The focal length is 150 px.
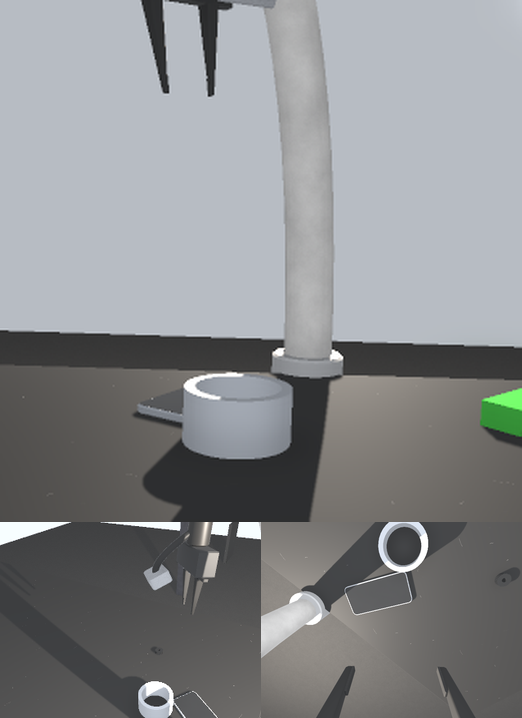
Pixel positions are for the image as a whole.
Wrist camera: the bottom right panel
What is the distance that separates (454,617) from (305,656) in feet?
5.198

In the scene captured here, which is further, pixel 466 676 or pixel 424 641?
pixel 466 676

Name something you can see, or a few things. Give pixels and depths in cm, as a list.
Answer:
- phone (379, 593): 37.7 cm

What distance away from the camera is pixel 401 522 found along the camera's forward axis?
0.913 ft

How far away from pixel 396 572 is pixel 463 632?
23.1cm

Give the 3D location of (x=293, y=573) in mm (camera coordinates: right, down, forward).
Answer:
(-247, -118, 389)

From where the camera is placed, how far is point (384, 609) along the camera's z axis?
1.315ft

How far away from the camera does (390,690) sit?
1.592 meters

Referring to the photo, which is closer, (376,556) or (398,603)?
(376,556)

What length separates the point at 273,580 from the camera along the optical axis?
1.244m

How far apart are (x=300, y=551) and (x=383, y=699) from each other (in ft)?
5.390

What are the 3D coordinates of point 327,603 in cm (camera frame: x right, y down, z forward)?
(-17.1, -4.5, 41.2)

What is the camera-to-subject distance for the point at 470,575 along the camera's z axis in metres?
0.346

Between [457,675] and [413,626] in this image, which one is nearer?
[413,626]

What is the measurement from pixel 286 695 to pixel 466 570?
226.0cm

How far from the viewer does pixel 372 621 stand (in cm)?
41.9

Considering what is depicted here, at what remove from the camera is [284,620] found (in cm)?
30.1

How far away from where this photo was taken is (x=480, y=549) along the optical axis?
0.323 metres
